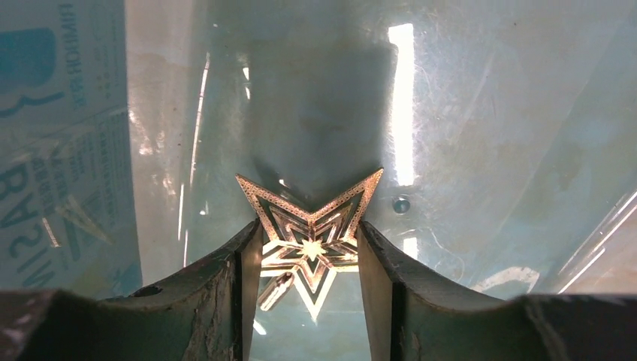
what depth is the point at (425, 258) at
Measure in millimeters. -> 163 mm
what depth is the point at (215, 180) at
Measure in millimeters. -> 142 mm
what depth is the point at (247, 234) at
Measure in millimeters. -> 121 mm
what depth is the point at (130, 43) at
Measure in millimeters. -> 114 mm
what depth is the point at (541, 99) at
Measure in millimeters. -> 121 mm
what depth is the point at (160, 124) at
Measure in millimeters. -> 129 mm
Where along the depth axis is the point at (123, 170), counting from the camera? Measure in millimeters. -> 108 mm
